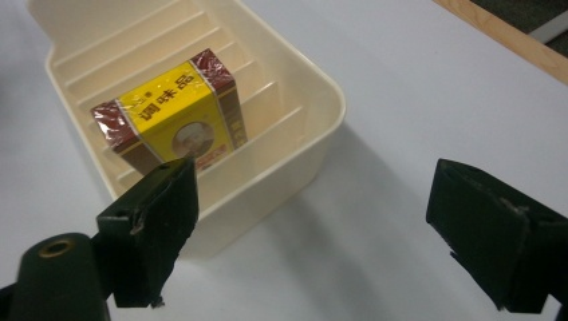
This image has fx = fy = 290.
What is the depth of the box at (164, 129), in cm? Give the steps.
Physical size ≈ 5.6 cm
Edges: (120, 153), (236, 93)
Size in pixels = √((236 - 120)² + (153 - 93)²) = 131 px
Depth = focal length · physical size / size in pixels = 290 · 5.6 / 131 = 12.4 cm
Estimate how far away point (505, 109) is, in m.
0.262
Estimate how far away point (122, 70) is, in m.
0.226
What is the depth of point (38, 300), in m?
0.048
